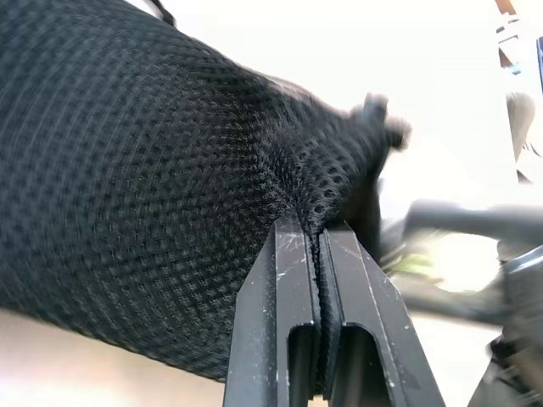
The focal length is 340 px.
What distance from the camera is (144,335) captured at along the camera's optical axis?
8.6cm

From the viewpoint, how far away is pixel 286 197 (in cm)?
9.4

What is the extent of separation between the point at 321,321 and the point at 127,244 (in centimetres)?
5.3

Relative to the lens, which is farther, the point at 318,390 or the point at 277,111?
the point at 277,111

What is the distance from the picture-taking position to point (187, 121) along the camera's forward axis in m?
0.096

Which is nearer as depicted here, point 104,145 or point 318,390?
point 318,390

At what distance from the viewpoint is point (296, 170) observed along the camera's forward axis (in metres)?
0.088

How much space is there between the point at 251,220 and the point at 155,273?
31 mm

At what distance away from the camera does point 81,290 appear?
0.083 meters

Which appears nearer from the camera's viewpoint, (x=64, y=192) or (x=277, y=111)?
(x=64, y=192)

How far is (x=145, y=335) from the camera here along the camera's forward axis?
86 mm

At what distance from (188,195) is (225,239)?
0.053 feet

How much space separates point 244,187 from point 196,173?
1.5cm

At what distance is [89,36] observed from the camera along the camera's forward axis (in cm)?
8.7

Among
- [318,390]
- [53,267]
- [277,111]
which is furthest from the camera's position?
[277,111]

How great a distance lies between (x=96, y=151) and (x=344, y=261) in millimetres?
66

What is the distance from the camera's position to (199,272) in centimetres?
9.1

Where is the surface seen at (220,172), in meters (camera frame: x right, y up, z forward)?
(-0.015, 0.010, 0.100)

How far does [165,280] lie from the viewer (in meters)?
0.088

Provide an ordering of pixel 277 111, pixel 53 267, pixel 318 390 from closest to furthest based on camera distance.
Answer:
pixel 318 390
pixel 53 267
pixel 277 111

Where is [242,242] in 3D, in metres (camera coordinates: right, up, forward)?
(-0.009, -0.011, 0.098)

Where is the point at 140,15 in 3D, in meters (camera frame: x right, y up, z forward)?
(-0.038, 0.054, 0.095)
